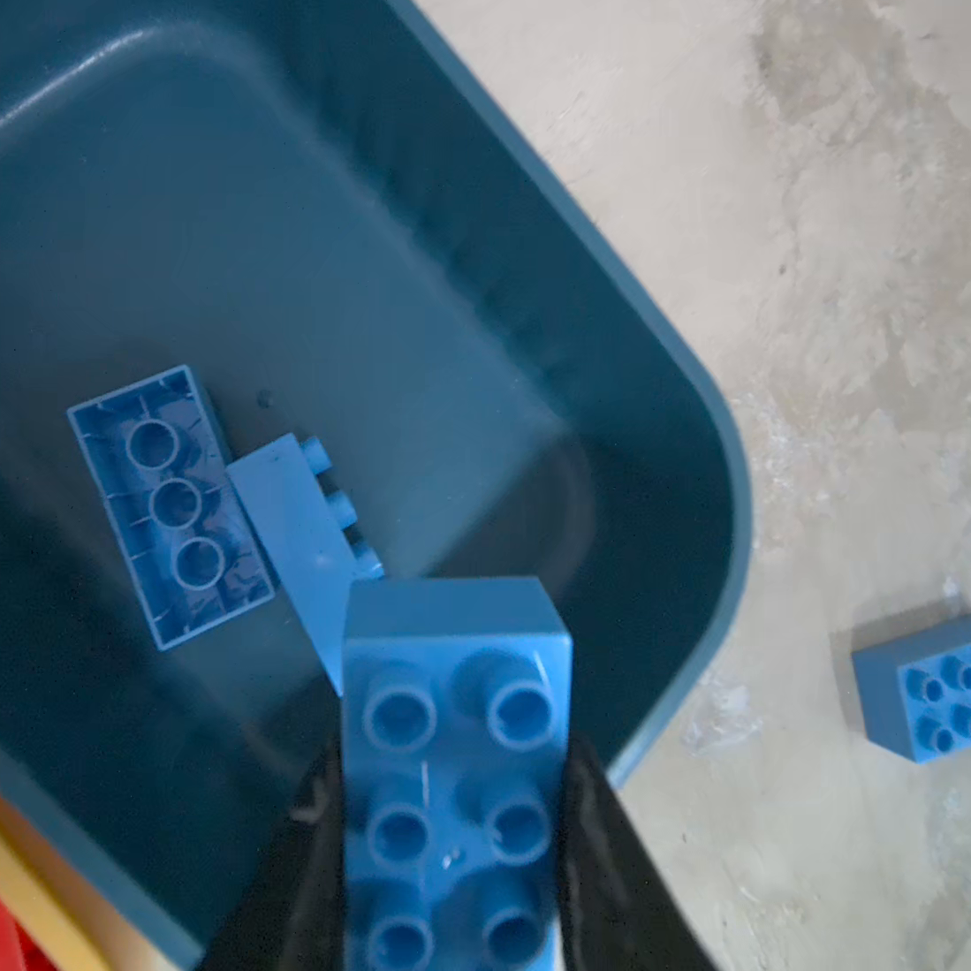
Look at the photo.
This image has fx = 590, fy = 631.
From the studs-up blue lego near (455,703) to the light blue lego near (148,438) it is 0.127m.
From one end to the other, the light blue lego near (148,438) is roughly 0.065m.
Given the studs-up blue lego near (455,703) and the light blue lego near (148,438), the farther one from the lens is the light blue lego.
